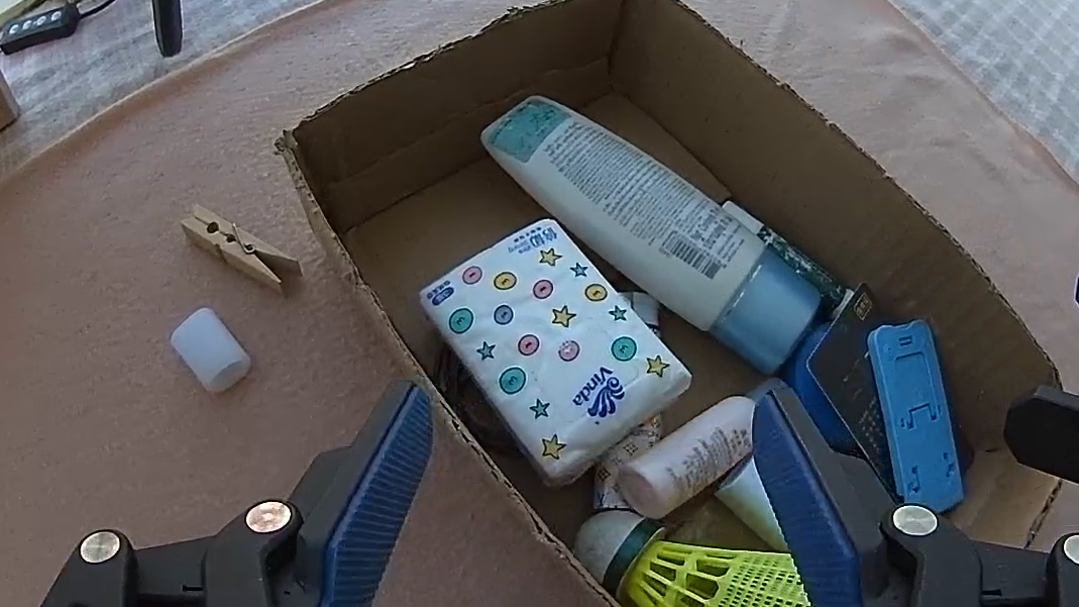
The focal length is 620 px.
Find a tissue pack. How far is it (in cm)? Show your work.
Location: (555, 348)
Opposite edges: (484, 249), (625, 438)
Apparent size = √((625 - 484)² + (438 - 249)²) = 236 px
True size ≈ 7.4 cm
Depth = focal length · true size / apparent size = 620 · 7.4 / 236 = 19.4 cm
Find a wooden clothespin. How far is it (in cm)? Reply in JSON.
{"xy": [242, 253], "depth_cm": 21.5}
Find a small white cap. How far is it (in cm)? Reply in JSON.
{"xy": [212, 348], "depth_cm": 19.2}
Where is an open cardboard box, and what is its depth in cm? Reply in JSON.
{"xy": [829, 183], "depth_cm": 23.5}
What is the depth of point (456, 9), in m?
0.33
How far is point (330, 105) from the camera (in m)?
0.19
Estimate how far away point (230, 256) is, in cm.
21.5
